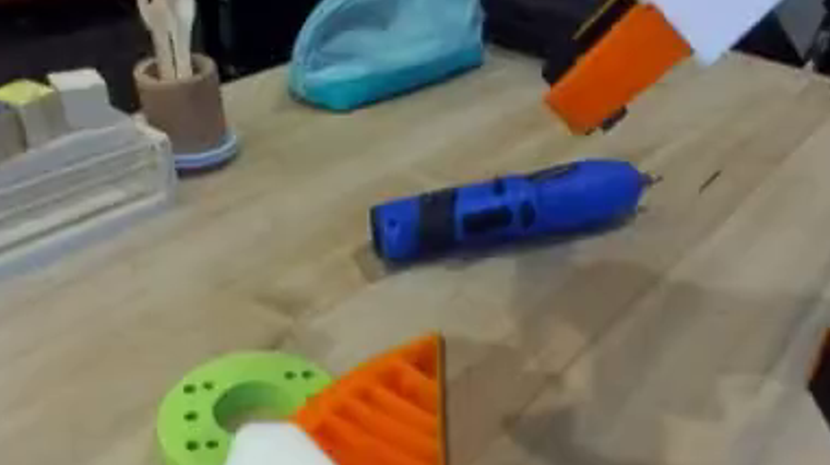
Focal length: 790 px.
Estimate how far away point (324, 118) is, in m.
0.692
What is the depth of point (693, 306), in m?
0.504
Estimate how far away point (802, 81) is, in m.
0.852
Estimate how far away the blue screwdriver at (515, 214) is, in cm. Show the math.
Physical size ≈ 4.2 cm
Opposite edges: (508, 177), (520, 240)
Size in the image = √((520 − 508)² + (240 − 177)²) = 64 px
Distance = focal length × physical size / size in the image = 790 × 4.2 / 64 = 51.8 cm
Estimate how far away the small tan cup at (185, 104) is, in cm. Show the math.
Physical size ≈ 5.6 cm
Opposite edges: (144, 111), (221, 99)
Size in the image = √((221 − 144)² + (111 − 99)²) = 78 px
Distance = focal length × physical size / size in the image = 790 × 5.6 / 78 = 56.7 cm
